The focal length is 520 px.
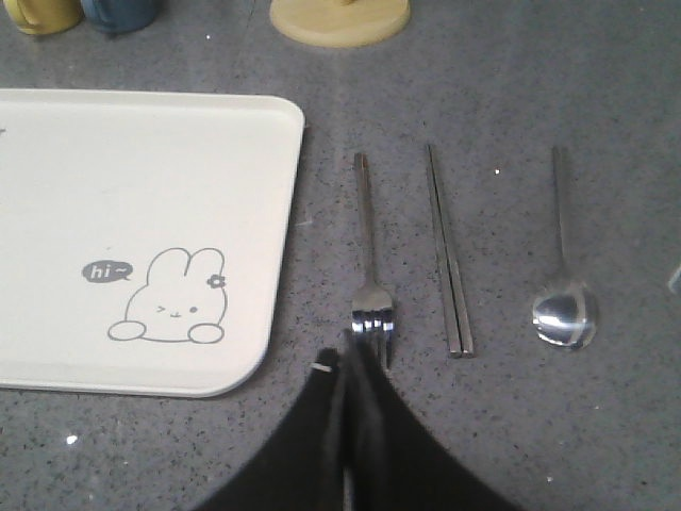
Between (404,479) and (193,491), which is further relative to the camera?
(193,491)

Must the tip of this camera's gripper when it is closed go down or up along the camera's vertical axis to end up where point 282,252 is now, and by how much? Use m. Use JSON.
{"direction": "up", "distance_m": 0.026}

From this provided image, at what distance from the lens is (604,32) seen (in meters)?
0.529

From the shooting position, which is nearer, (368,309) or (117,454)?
(117,454)

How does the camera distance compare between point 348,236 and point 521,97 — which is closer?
point 348,236

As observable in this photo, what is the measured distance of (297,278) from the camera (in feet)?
1.096

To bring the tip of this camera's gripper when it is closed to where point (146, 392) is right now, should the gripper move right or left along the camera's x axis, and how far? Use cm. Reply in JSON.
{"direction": "left", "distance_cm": 10.4}

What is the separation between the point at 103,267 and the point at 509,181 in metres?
0.289

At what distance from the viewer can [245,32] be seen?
0.538 m

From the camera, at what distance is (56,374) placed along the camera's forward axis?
0.291 m

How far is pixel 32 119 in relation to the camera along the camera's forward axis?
440 mm

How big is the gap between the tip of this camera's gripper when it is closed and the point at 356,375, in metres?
0.020

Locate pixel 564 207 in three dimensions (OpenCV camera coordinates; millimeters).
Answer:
(160, -25, 372)

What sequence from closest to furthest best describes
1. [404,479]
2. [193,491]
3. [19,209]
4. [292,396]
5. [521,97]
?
[404,479] → [193,491] → [292,396] → [19,209] → [521,97]

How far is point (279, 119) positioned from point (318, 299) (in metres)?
0.182

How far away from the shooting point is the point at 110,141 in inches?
16.61

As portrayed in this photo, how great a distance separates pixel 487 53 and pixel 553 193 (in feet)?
0.629

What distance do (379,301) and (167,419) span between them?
0.440 feet

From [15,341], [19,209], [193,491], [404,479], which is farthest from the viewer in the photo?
[19,209]

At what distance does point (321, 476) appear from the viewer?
6.8cm

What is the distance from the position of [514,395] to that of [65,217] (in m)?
0.312

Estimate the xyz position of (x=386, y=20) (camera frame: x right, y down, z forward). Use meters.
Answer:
(0.050, -0.222, 0.527)

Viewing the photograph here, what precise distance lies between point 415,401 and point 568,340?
3.88 inches

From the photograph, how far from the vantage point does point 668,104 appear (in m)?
0.448

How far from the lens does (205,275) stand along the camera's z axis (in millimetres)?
335

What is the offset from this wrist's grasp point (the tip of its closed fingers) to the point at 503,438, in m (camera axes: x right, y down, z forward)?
(0.082, 0.067, 0.152)

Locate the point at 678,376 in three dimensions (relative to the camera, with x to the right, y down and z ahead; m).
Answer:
(0.187, 0.073, 0.289)
